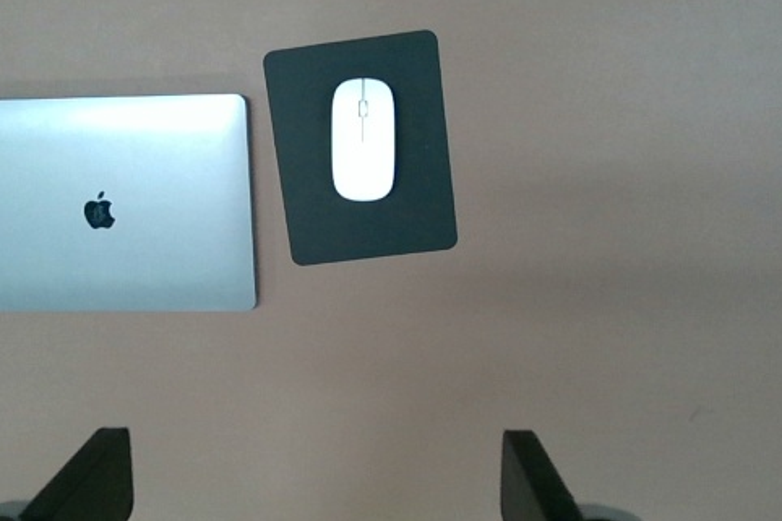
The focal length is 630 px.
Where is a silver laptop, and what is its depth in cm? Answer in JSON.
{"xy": [93, 202], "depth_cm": 61.5}
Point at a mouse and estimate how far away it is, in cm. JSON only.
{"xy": [362, 99], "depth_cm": 57.8}
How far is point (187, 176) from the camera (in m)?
0.606
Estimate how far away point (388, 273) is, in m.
0.626
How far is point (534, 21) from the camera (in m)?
0.579
